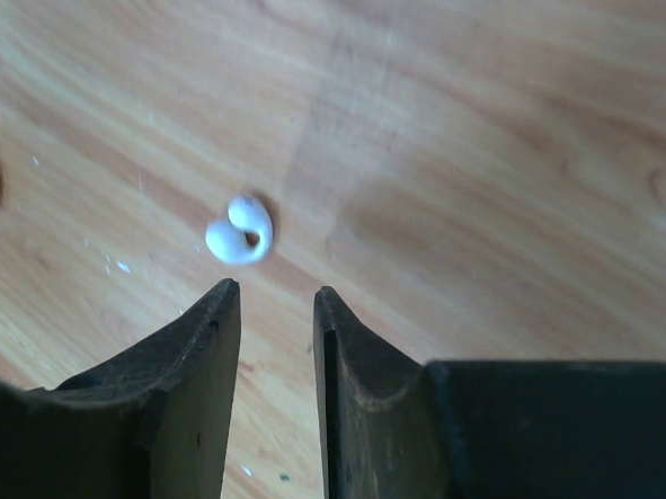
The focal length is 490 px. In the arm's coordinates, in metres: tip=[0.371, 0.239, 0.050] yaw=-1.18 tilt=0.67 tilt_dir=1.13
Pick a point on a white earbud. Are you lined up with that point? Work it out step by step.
White earbud: at (248, 216)
Spot straight below the gripper: (323, 248)
Gap right in the image ≈ -0.027 m
Gap up in the image ≈ 0.010 m
Image right, in the arm's axes = (cos(yaw), sin(yaw)) = (cos(-1.18), sin(-1.18)) = (0.381, -0.925)
Image up, in the arm's axes = (-sin(yaw), cos(yaw)) = (0.925, 0.381)
Move = gap right * image right + gap up * image up = -0.027 * (0.381, -0.925) + 0.010 * (0.925, 0.381) = (-0.001, 0.029) m
New position = tip + move = (0.371, 0.239) + (-0.001, 0.029) = (0.370, 0.268) m
Distance to move = sqrt((-0.001)^2 + 0.029^2) = 0.029 m
Lined up (within 0.02 m)? 0.029 >= 0.02, so no
